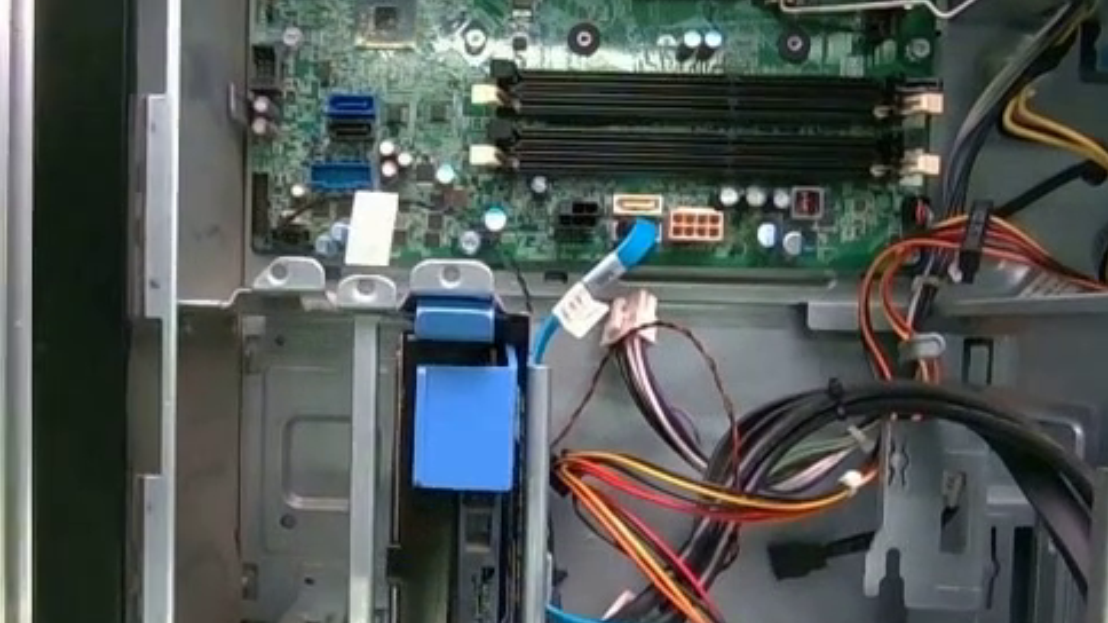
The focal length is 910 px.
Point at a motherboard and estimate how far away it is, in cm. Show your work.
Location: (523, 30)
Endpoints: (250, 41), (935, 41)
Size in pixels = 935 − 250 = 685 px
Real size ≈ 24.3 cm
Distance from the camera = focal length × real size ÷ size in pixels = 910 × 24.3 ÷ 685 = 32.3 cm
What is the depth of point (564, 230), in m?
0.321
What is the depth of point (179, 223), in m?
0.183
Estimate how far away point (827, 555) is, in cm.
33.9
